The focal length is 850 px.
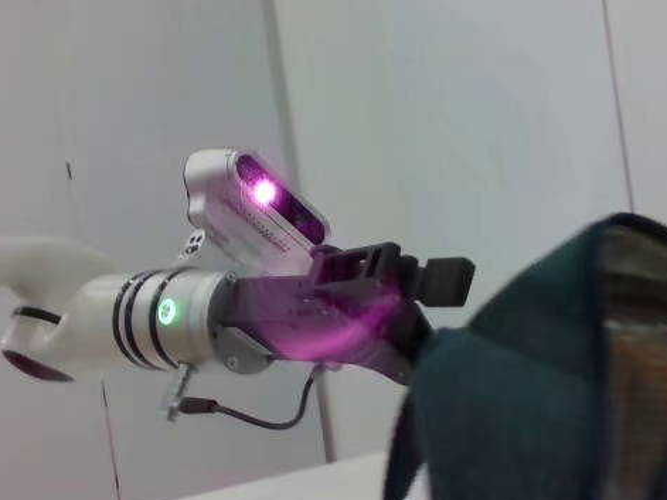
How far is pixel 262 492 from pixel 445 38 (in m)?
0.50

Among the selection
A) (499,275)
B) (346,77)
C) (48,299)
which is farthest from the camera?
(346,77)

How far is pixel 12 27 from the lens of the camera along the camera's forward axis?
140.6 cm

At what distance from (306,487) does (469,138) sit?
0.40 metres

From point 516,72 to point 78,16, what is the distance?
34.71 inches

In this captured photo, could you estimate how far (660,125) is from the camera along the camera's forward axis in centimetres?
65.8

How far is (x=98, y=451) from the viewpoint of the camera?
1.46m

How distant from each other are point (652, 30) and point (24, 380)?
3.738 ft

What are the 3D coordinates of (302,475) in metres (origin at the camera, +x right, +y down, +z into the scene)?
(-0.029, 0.208, 0.790)

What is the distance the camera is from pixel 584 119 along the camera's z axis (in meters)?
0.73

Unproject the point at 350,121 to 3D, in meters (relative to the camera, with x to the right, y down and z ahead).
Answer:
(0.024, -0.179, 1.191)

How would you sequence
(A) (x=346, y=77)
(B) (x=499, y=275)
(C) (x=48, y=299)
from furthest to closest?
(A) (x=346, y=77), (B) (x=499, y=275), (C) (x=48, y=299)

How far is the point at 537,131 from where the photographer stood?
2.604 feet

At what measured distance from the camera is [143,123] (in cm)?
144.6

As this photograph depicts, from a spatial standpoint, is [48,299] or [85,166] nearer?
[48,299]

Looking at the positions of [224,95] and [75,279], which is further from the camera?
[224,95]

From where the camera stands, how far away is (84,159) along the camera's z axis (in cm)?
142.9

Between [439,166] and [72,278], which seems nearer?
[72,278]

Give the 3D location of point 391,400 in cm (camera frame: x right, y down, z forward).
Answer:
(8.2, 21.3, 121.2)

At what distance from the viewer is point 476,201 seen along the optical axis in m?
0.91

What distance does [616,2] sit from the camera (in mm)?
676

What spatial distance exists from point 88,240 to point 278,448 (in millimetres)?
491

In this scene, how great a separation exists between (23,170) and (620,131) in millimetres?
1028
